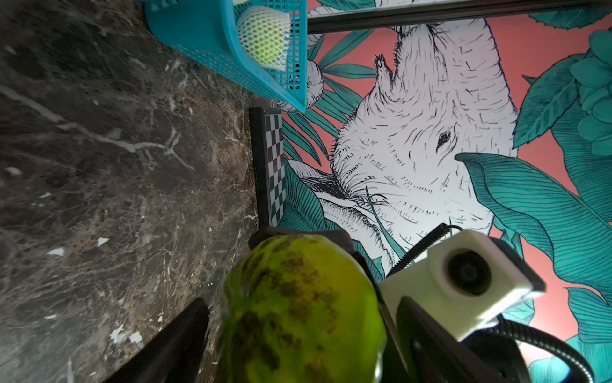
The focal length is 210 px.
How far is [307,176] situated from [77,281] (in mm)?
561

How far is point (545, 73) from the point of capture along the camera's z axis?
54.8 centimetres

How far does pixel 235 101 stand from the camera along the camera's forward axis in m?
0.384

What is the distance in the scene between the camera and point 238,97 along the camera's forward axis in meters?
0.394

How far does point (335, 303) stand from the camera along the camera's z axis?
7.7 cm

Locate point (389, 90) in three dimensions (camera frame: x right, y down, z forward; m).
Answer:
(0.259, -0.260, 0.624)

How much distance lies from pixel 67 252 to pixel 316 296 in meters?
0.186

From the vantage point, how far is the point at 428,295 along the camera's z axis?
128 mm

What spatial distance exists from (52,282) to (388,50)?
768mm

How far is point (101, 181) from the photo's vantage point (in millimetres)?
172

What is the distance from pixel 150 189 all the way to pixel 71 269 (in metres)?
0.083

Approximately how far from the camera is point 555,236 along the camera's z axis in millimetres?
549

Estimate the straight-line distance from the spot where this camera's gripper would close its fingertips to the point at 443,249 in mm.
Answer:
90

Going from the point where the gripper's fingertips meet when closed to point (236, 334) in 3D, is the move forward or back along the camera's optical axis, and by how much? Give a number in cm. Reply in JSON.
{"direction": "back", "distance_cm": 1.7}

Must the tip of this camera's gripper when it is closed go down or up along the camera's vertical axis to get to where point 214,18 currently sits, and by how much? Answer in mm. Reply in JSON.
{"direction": "up", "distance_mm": 170}

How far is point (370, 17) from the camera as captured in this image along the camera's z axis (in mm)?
604

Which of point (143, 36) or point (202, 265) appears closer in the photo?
point (143, 36)

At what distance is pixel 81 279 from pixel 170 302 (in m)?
0.106

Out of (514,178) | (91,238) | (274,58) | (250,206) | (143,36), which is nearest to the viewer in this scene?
(91,238)

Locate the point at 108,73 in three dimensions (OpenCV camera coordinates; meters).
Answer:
(-0.156, -0.086, 0.175)

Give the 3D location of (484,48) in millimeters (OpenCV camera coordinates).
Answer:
(495, -344, 576)

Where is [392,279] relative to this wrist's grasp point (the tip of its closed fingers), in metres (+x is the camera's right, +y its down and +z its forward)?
(0.064, 0.010, 0.054)

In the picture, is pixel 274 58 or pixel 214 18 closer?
pixel 214 18

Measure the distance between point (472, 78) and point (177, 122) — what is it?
0.726 meters

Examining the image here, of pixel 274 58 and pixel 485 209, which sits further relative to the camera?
pixel 485 209

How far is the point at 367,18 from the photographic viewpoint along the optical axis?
0.606 m

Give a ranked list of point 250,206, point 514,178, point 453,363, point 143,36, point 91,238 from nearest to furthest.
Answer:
point 453,363, point 91,238, point 143,36, point 250,206, point 514,178
